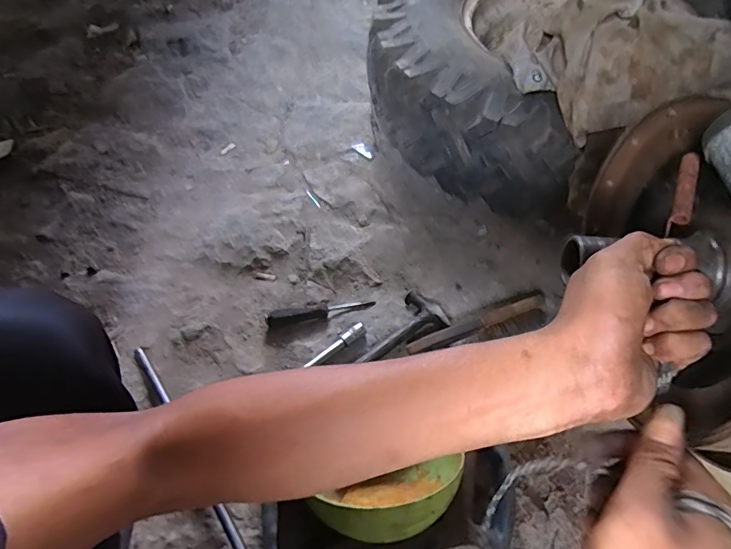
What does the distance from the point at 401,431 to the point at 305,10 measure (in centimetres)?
104.8

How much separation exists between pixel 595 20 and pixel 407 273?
1.403 feet

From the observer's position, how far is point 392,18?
2.557ft

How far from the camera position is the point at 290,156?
0.89m

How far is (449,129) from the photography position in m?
0.70

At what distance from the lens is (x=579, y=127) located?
22.89 inches

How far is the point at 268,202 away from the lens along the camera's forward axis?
0.81 metres

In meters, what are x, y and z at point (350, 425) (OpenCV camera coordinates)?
(-0.009, 0.085, 0.260)

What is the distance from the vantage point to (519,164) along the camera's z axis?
2.247 ft

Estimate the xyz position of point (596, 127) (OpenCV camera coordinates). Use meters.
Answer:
(0.290, -0.185, 0.581)

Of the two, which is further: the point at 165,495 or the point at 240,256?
the point at 240,256

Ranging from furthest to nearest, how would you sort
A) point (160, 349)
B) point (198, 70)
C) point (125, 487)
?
point (198, 70), point (160, 349), point (125, 487)

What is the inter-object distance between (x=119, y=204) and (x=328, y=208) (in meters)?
0.36

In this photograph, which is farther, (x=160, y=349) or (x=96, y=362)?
(x=160, y=349)

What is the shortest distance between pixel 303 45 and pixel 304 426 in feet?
3.10

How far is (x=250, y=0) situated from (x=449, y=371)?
1.08m

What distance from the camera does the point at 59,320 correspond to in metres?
0.28

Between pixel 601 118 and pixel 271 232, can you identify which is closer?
pixel 601 118

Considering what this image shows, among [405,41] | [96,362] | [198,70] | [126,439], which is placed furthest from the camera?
[198,70]

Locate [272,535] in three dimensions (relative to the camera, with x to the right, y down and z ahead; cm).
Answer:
(-9.6, 26.9, 47.6)

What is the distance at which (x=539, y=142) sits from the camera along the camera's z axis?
65.5cm

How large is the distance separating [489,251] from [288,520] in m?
0.51

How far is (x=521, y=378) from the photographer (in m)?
0.25
